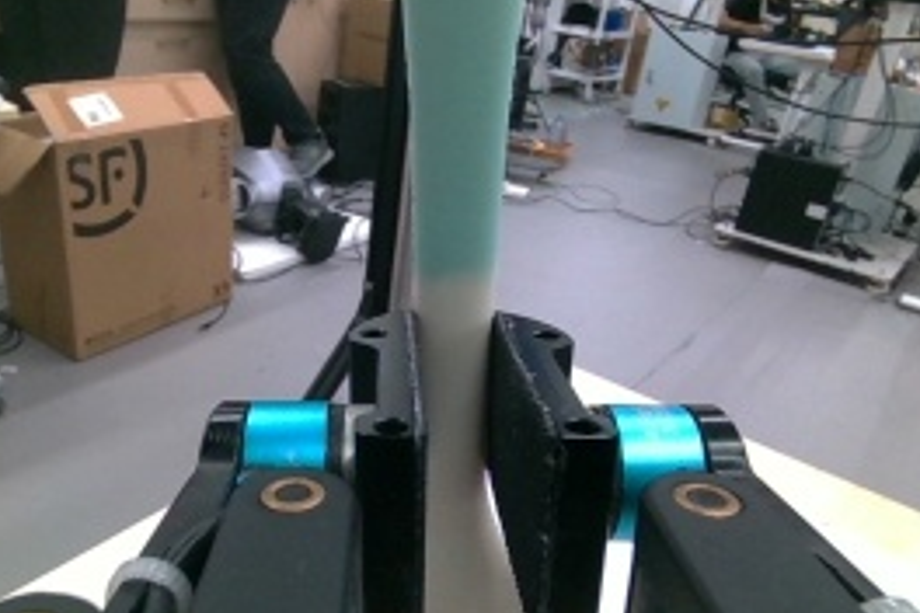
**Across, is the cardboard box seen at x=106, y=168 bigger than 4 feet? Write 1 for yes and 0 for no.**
0

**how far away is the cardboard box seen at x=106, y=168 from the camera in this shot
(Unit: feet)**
5.6 feet

